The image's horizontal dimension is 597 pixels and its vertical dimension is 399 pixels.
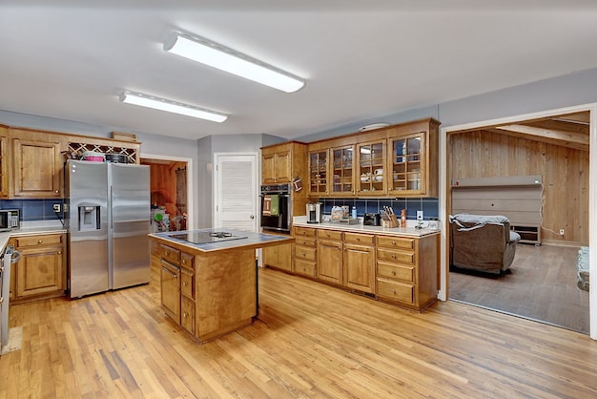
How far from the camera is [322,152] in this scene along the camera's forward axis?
4599 millimetres

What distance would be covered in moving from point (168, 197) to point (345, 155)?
6767 millimetres

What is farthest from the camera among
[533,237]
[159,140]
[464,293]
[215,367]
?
[533,237]

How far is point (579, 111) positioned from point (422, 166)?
1.44 metres

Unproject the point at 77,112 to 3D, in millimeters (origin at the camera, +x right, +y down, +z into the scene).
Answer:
(-2971, -1175, 3776)

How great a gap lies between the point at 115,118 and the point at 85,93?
1089 mm

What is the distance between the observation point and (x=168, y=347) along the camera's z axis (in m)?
2.40

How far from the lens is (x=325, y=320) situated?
2937 mm

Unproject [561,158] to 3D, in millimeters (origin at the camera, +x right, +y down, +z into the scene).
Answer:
(6455, -998, 6948)

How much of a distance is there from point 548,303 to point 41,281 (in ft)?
20.2

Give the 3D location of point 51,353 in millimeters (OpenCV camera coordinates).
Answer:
(-2019, 1261, 2308)

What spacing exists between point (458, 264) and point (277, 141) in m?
3.89

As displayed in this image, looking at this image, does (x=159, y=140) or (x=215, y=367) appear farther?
(x=159, y=140)

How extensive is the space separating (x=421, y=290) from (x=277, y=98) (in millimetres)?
2758

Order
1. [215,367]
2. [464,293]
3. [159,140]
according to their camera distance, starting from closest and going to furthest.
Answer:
[215,367] < [464,293] < [159,140]

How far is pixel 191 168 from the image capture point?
555 centimetres

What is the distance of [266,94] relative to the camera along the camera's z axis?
323cm

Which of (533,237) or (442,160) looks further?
(533,237)

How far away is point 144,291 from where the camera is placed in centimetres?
386

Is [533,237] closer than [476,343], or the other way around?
[476,343]

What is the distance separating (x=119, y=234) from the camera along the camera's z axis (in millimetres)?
3900

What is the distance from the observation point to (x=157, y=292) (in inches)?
151

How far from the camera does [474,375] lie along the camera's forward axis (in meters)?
2.02
